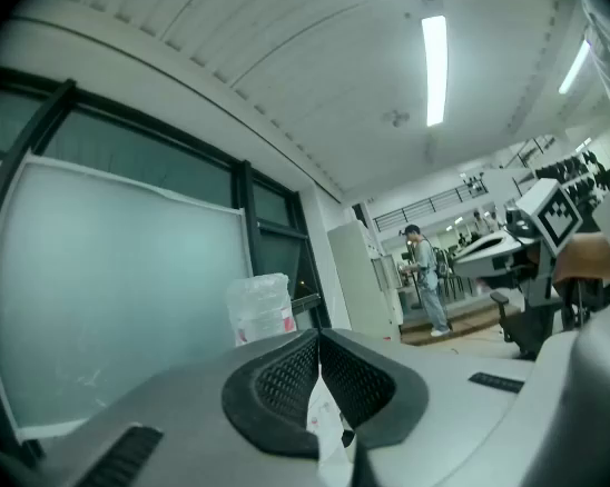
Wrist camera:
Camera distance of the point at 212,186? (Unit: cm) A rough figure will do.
133

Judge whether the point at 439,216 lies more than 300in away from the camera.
no

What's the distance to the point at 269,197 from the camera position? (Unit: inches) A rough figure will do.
79

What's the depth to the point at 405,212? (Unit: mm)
5829

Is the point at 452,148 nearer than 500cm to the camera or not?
yes

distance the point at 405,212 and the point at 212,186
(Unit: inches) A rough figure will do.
257

